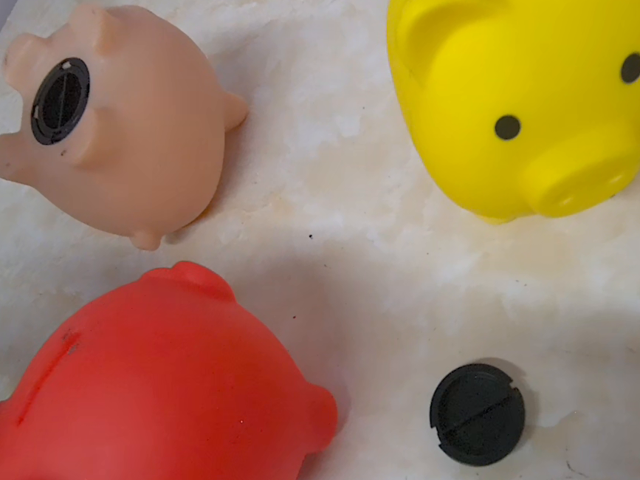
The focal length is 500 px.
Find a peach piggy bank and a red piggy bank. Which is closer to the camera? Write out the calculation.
Peach piggy bank: at (115, 144), depth ≈ 23.7 cm
Red piggy bank: at (159, 424), depth ≈ 14.8 cm
Comparison: 14.8 < 23.7
Answer: red piggy bank
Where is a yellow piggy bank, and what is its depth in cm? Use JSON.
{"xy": [538, 5], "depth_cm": 14.1}
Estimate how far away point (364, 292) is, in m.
0.248
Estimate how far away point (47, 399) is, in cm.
14.9
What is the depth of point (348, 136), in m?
0.291
